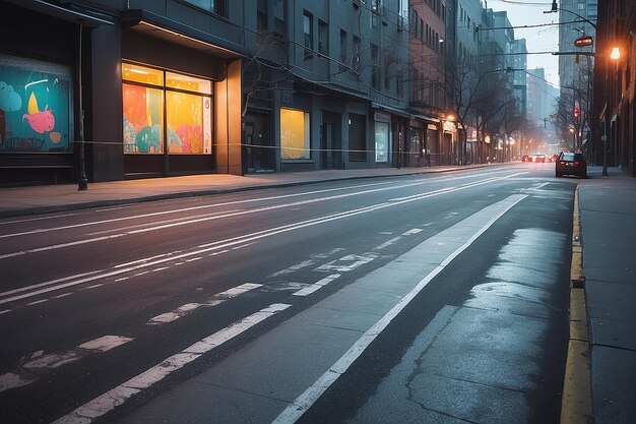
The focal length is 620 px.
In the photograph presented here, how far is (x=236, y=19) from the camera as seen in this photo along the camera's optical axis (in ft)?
92.9

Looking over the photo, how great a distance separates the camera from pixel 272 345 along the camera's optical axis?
4.74m

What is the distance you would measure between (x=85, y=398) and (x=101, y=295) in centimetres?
259

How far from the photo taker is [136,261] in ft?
26.1

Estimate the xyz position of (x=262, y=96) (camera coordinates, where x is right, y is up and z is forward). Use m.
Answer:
(-2.80, 5.86, 31.39)

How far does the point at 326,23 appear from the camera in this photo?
3797cm

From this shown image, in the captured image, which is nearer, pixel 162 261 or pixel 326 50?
pixel 162 261

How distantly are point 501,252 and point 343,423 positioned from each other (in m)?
6.19

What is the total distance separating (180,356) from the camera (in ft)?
14.6

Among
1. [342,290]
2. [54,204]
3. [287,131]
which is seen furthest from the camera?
[287,131]

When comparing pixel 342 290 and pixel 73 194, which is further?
pixel 73 194

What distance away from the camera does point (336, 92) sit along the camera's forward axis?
3703cm

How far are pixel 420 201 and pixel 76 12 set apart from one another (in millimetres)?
11551

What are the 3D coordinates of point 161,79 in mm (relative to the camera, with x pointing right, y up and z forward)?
(-6319, 5317, 24953)

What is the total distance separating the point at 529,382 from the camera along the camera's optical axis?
408cm

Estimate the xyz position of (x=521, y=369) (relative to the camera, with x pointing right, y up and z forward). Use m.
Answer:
(1.42, -1.10, 4.33)

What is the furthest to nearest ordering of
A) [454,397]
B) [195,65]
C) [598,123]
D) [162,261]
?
[598,123] > [195,65] > [162,261] > [454,397]

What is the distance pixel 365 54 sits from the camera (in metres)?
44.6

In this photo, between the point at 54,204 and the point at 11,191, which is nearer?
the point at 54,204

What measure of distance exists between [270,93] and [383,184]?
9.20 metres

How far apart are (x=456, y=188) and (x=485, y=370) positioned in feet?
65.8

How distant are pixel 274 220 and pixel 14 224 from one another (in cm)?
495

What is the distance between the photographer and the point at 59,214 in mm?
13586
